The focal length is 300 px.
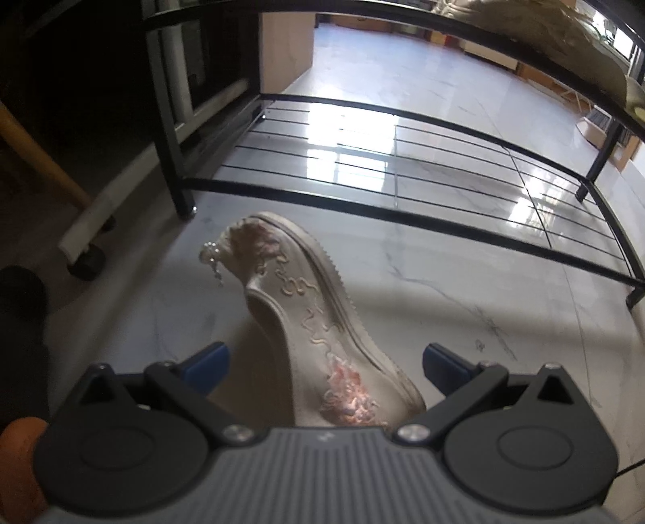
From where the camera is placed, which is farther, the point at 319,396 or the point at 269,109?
the point at 269,109

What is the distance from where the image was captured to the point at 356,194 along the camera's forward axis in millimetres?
404

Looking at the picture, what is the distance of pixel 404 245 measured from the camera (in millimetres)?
353

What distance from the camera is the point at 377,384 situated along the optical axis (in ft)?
0.663

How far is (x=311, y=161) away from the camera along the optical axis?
0.447 metres

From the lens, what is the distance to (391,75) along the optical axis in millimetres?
843

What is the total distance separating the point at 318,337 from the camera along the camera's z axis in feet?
0.669

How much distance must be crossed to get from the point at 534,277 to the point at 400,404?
0.952ft

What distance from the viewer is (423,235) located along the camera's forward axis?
0.367 meters

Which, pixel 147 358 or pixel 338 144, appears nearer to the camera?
pixel 147 358

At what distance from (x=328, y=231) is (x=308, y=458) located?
1.047 feet

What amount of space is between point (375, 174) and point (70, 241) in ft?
1.388

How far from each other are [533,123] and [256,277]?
1.157 metres

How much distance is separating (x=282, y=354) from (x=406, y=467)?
0.167 meters

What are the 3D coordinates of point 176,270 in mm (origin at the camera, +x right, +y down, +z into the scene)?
(-168, -5, 310)

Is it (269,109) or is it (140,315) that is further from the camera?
(269,109)

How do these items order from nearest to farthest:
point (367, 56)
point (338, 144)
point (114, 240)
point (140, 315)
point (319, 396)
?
point (319, 396)
point (140, 315)
point (114, 240)
point (338, 144)
point (367, 56)

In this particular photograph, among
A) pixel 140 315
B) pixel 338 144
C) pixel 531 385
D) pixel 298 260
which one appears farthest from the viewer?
pixel 338 144

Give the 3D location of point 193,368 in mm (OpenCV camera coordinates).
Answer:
(-49, 35, 101)

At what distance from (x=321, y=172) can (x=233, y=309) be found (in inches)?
9.88

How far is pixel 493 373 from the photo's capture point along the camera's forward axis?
0.083 meters

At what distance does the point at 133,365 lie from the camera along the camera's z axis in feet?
0.791

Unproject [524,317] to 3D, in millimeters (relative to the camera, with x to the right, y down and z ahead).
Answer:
(243, 52, 302)
